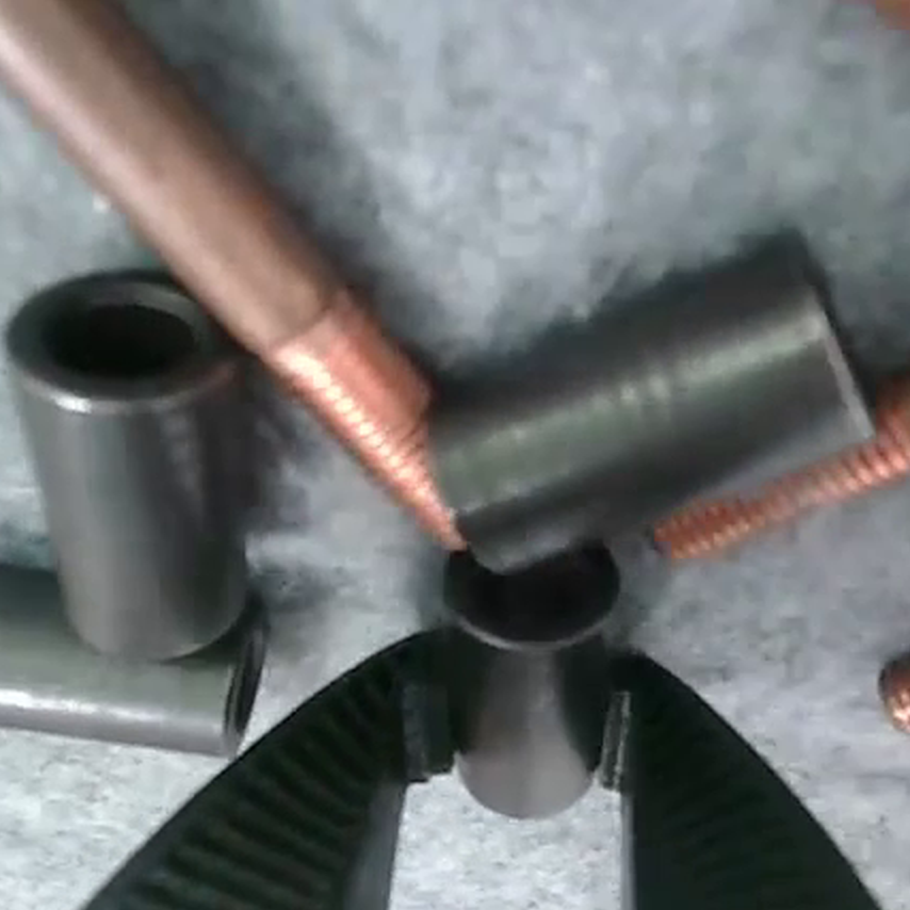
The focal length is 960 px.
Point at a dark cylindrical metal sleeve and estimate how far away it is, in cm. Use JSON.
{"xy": [131, 391], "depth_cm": 8.6}
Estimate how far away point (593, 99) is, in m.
0.080
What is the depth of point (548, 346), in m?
0.097
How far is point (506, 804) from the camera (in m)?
0.123
